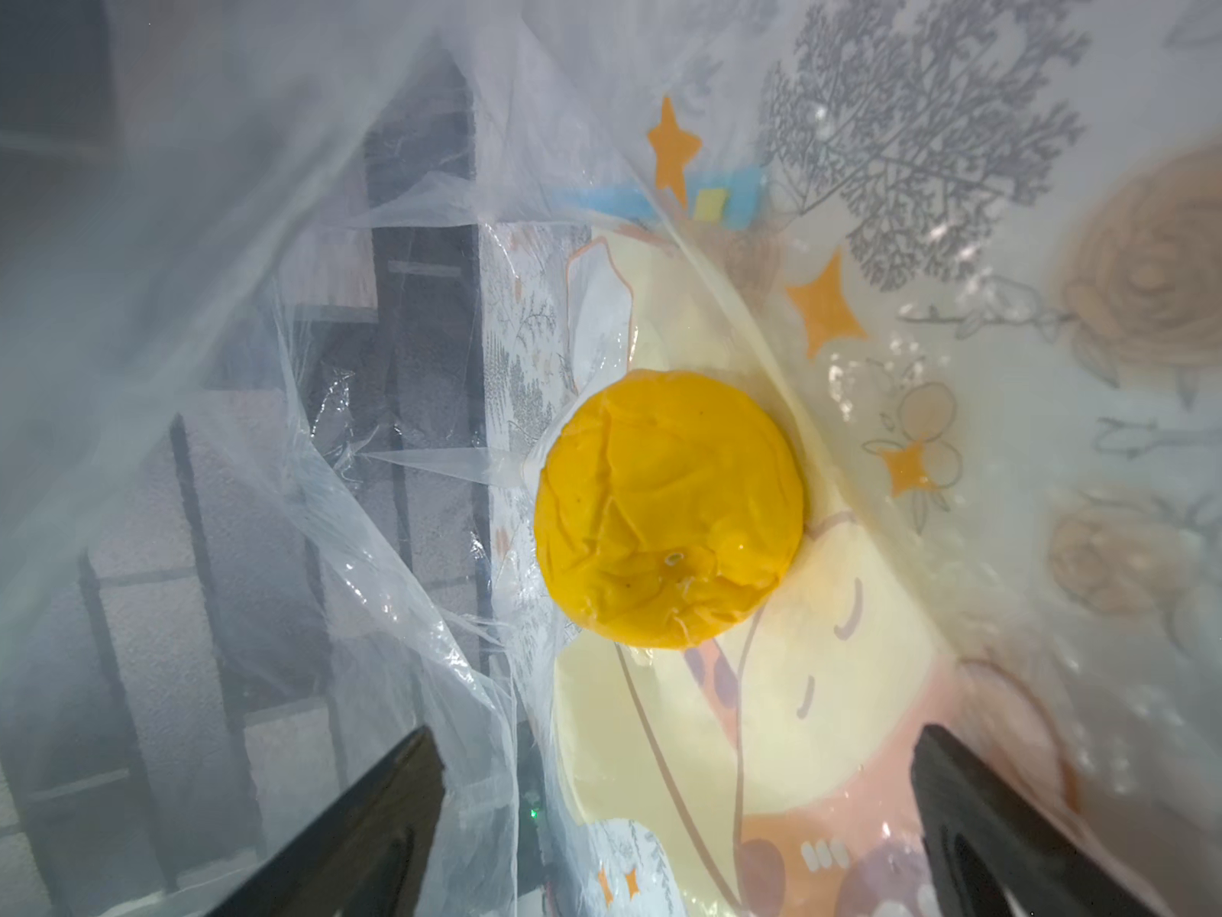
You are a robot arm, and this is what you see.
[request] Width across the pear near column 671, row 509, please.
[reply] 6.5 cm.
[request] Which lies at the greater depth: the pear near column 671, row 509 or the zip-top bag near column 246, row 413?
[reply] The zip-top bag.
